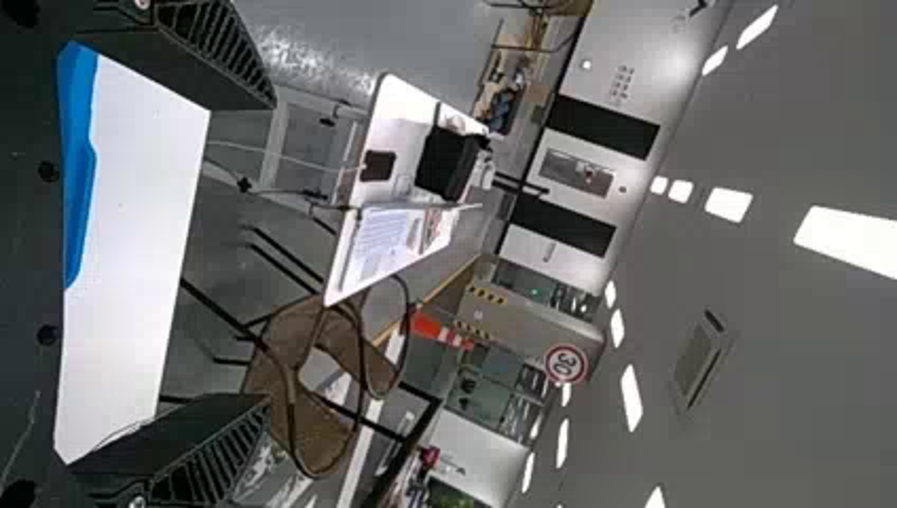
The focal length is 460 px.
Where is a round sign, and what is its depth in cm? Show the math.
Position in the image: (565, 356)
Edges: (546, 364), (587, 364)
Span in the image = 587 - 546 = 41 px
Physical span: about 44.3 cm
Depth = focal length * physical span / span in the image = 460 * 44.3 / 41 = 497.0 cm
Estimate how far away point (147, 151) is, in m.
0.475
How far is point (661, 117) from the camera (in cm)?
833.7
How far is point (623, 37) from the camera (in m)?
8.192
